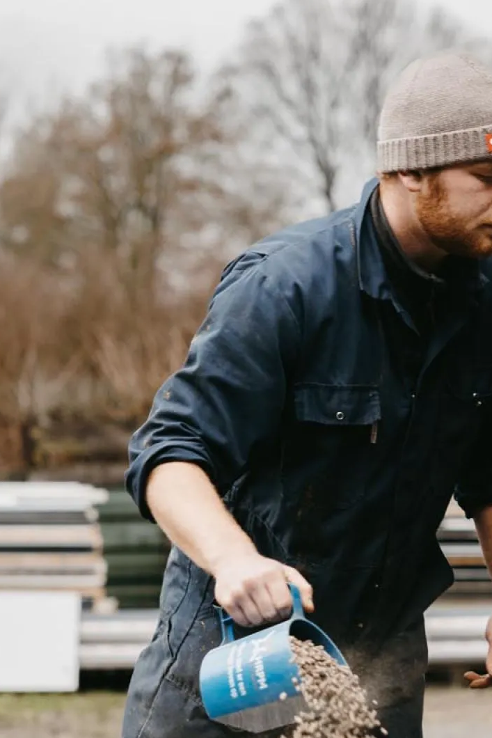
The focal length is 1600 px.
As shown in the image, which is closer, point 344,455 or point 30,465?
point 344,455

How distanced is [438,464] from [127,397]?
1231cm

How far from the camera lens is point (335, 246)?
267 cm

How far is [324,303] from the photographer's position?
2617 mm

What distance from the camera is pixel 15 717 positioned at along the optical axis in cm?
980

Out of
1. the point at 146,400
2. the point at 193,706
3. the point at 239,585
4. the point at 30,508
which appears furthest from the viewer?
the point at 146,400

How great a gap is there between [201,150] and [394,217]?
24160 mm

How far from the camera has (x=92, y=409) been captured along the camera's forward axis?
1414 centimetres

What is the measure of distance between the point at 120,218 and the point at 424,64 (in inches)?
936

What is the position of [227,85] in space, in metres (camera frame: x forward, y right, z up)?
(27.76, -0.30, 4.84)

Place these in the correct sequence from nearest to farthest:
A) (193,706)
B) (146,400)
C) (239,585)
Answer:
(239,585)
(193,706)
(146,400)

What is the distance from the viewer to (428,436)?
2.69 m

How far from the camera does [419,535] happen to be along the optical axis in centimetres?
270

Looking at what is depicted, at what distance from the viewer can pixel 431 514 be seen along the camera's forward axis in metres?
2.71

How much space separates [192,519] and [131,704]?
0.56 metres

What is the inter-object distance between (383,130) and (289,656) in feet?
3.19

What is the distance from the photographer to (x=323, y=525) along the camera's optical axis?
2631 millimetres

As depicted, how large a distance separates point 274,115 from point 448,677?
17006 mm

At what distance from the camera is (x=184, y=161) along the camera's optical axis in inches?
1041

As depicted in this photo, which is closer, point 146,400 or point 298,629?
point 298,629

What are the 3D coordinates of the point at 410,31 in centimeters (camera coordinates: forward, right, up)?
(2881, 293, 600)

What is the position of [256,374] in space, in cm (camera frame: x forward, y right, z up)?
(253, 2, -1)

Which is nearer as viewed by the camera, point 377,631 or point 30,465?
point 377,631
